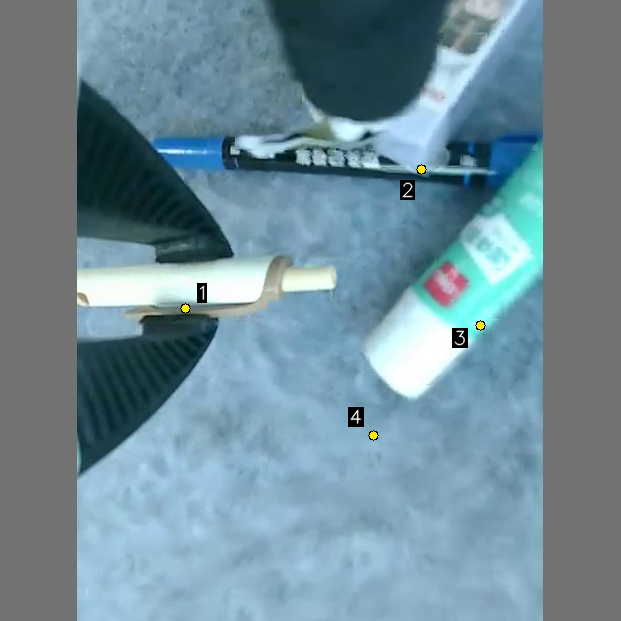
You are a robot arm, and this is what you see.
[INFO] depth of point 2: 122 mm
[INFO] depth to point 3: 114 mm
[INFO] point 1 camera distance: 125 mm
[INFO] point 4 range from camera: 140 mm
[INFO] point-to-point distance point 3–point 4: 48 mm
